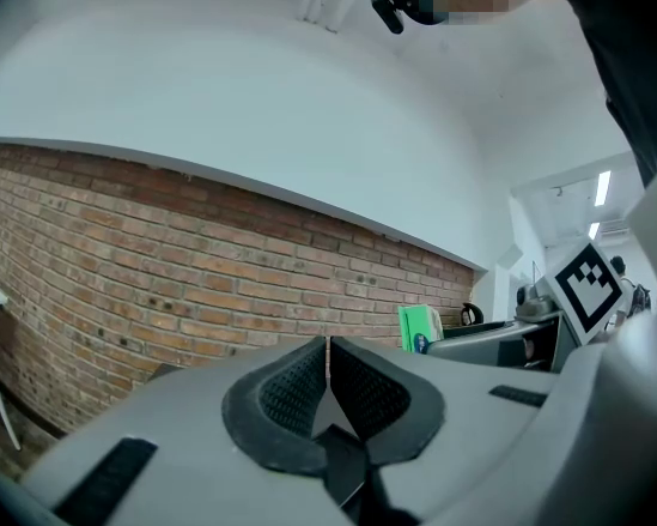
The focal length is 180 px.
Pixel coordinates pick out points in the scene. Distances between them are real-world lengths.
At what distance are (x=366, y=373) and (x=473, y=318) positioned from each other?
134.4cm

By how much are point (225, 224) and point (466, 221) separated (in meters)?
1.368

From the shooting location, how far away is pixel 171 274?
49.2 centimetres

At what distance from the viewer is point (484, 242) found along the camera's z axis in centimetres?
114.0

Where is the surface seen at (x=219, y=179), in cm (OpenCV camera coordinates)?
(-36.3, -27.3, 50.4)

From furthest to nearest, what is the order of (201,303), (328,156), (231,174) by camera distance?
1. (328,156)
2. (201,303)
3. (231,174)

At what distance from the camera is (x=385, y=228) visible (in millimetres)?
734

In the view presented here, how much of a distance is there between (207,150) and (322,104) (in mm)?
507

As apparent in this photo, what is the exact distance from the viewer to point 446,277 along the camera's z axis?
1.096 metres

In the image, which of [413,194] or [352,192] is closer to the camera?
[352,192]

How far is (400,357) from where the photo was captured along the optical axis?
0.248ft

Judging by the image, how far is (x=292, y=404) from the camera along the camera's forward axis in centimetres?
7.1

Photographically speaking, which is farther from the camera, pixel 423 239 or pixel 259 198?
pixel 423 239

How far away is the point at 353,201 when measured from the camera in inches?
25.18

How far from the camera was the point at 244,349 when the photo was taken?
58.4cm

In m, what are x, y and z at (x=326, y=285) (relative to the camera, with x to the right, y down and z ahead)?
(-0.010, 0.093, 0.729)

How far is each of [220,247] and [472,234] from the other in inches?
57.34

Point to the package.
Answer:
(418, 328)
